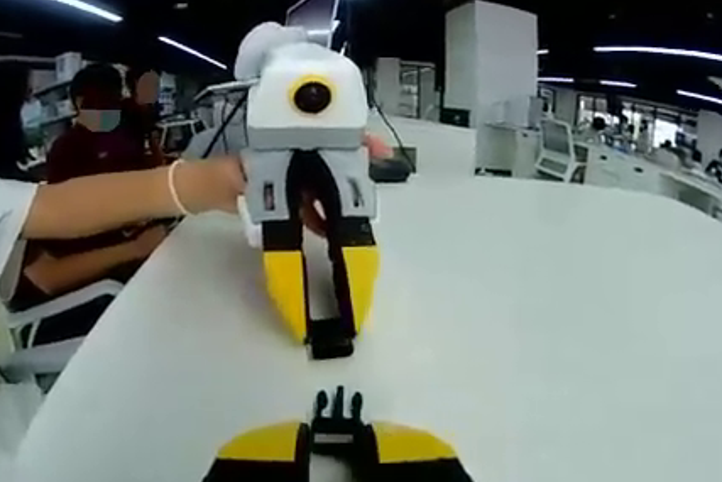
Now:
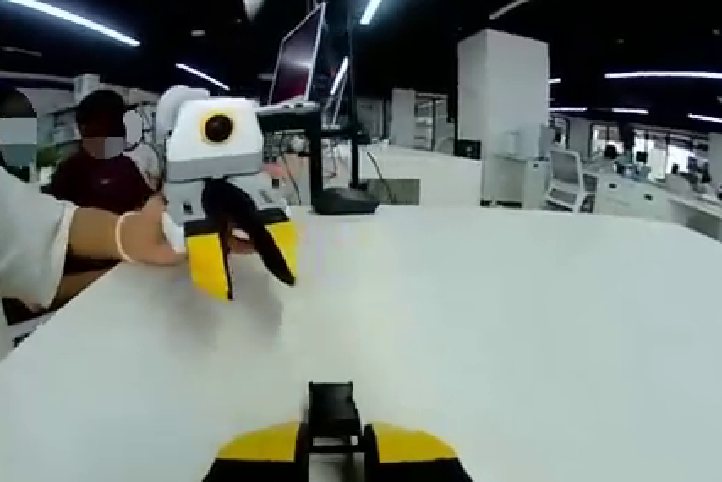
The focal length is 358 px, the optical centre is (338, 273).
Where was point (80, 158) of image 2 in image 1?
[74, 133]
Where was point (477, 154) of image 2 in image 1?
[466, 123]
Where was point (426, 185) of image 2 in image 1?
[421, 152]
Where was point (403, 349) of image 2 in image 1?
[506, 303]
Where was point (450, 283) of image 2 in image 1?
[512, 246]
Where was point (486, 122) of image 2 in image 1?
[475, 92]
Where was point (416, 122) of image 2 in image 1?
[401, 90]
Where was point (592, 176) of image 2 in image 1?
[583, 147]
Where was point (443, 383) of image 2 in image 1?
[550, 329]
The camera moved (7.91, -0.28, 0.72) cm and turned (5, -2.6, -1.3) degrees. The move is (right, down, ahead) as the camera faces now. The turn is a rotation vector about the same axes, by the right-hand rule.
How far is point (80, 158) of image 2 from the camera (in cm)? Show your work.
In image 1: (74, 133)
Lens distortion: too large to triangulate
Depth ≈ 115.6 cm
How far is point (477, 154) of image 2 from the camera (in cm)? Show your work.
In image 1: (466, 123)
Lens distortion: too large to triangulate
Depth ≈ 451.6 cm
